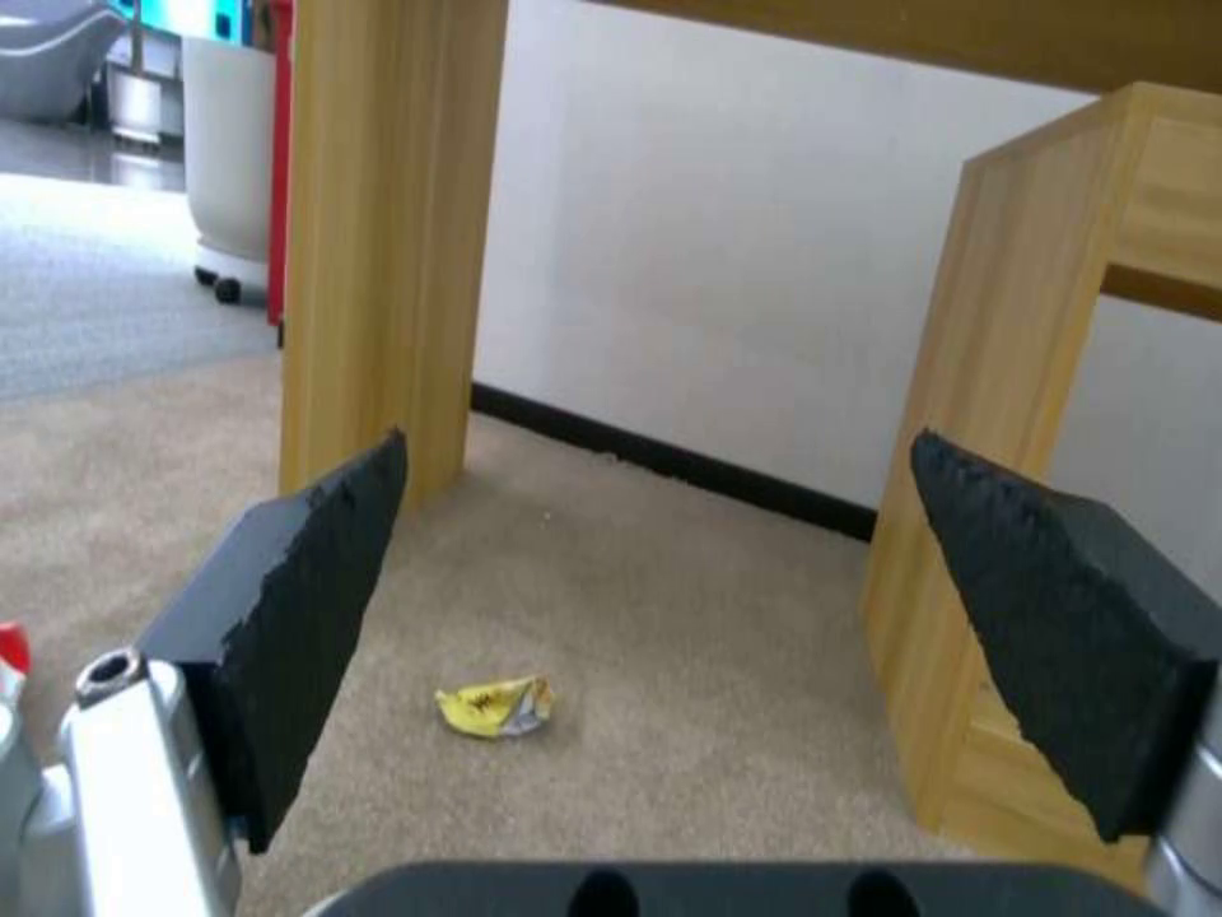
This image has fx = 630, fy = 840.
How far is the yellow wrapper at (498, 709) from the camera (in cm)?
60.1
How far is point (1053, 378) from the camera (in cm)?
51.4
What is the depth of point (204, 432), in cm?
99.8
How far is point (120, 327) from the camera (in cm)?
136.8
